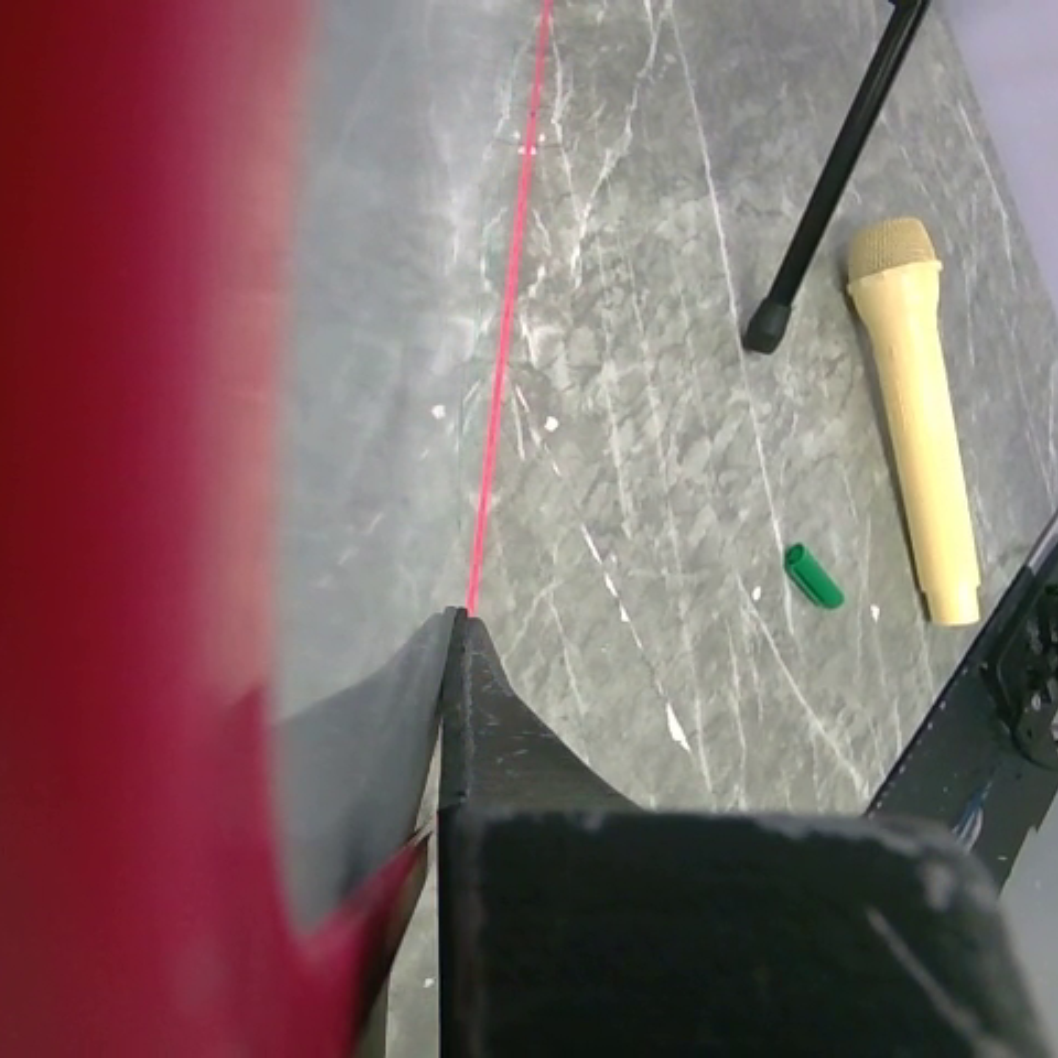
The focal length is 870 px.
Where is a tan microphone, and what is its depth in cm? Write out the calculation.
Position in the image: (893, 270)
Edge pixels: (887, 222), (938, 622)
Apparent span = √((938 - 887)² + (622 - 222)²) = 403 px
True span ≈ 23.0 cm
Distance = focal length · true span / apparent span = 870 · 23.0 / 403 = 49.7 cm
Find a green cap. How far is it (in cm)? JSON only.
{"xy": [801, 567], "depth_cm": 43.1}
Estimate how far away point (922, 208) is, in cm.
59.0
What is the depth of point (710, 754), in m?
0.378
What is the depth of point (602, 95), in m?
0.404
